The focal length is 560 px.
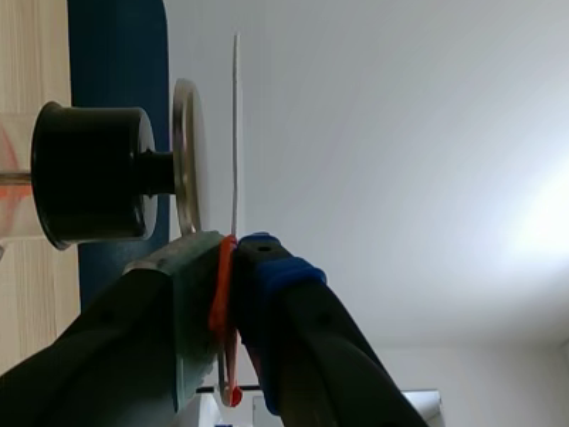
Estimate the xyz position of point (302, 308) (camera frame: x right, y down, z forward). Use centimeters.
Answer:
(0.3, 1.6, 9.1)

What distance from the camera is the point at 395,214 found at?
1.709m

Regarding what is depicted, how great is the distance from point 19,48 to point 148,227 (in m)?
0.332

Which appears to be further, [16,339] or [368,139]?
[368,139]

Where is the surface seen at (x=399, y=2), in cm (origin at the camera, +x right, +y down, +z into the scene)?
(22.0, -40.4, 107.4)

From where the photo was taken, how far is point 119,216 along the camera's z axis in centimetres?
14.2

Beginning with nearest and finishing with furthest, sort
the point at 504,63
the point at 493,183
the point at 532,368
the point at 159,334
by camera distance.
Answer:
the point at 159,334 < the point at 504,63 < the point at 493,183 < the point at 532,368

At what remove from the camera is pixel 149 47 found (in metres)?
0.635

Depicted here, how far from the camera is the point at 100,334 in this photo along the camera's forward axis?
3.15 inches

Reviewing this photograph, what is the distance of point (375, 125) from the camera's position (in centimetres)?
137.1

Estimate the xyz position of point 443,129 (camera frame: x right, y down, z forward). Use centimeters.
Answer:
(39.5, -20.8, 138.9)

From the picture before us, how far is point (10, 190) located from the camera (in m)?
0.136

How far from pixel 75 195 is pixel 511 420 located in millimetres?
2863

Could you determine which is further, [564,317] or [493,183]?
[564,317]

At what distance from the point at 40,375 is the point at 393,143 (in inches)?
55.59

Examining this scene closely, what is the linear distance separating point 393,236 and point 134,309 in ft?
5.815

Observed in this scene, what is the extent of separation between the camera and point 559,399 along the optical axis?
2.622 metres

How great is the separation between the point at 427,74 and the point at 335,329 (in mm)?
1232

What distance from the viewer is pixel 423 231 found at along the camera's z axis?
5.923 ft

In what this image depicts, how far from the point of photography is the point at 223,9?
1.077m

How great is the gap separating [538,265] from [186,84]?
2121 mm

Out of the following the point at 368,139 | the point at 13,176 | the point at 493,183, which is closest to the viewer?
the point at 13,176

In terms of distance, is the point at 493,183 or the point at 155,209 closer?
the point at 155,209
